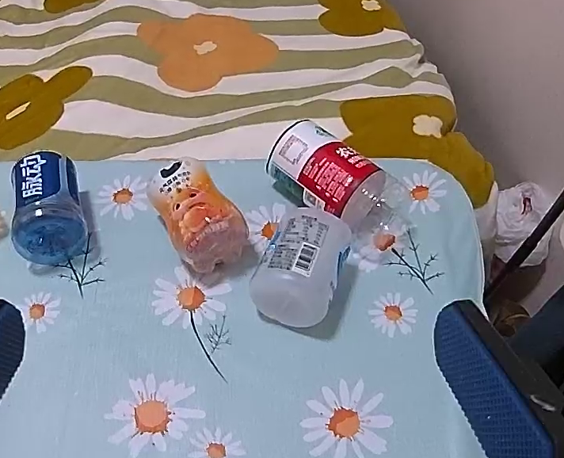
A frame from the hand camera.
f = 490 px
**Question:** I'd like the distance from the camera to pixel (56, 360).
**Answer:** 337 mm

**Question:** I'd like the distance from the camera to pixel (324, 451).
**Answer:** 313 mm

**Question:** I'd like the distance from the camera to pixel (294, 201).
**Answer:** 459 mm

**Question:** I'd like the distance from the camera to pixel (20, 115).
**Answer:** 781 mm

